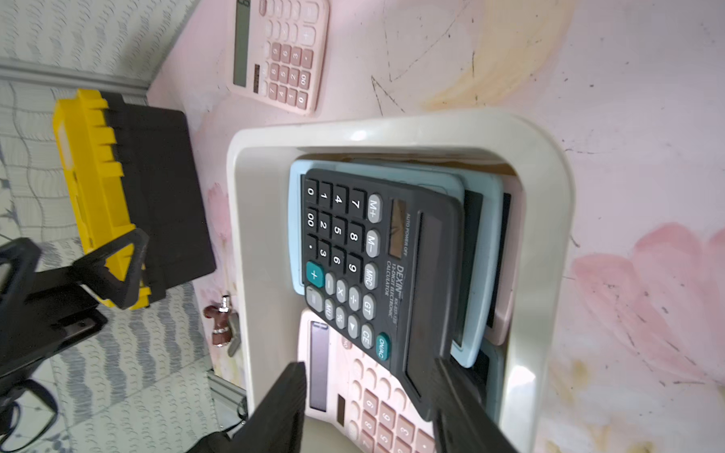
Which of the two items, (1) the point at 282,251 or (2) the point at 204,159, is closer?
(1) the point at 282,251

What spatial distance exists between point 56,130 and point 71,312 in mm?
445

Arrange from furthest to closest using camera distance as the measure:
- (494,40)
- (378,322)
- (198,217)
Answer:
(198,217) > (494,40) > (378,322)

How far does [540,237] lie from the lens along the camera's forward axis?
90 mm

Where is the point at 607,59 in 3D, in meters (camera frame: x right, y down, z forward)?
(0.161, -0.102, 0.174)

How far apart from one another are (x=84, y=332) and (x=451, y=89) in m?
0.404

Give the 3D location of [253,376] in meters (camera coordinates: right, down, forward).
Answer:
(-0.098, 0.127, 0.250)

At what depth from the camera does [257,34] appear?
0.342m

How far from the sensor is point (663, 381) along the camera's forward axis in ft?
0.608

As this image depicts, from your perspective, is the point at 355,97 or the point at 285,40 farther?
the point at 285,40

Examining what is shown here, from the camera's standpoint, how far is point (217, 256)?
59.1 cm

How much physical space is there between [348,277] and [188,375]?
0.766m

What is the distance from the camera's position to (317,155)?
0.227 m

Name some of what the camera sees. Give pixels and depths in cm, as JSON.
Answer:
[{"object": "blue calculator", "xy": [492, 259], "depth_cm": 15.6}, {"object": "storage box", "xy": [399, 129], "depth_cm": 11.4}, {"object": "black calculator", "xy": [358, 252], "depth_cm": 18.9}]

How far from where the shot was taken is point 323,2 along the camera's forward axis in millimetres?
290

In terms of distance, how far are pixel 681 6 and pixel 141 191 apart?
0.673 metres

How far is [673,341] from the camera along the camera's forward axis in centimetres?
17.9

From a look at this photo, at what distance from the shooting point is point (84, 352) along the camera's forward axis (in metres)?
0.588
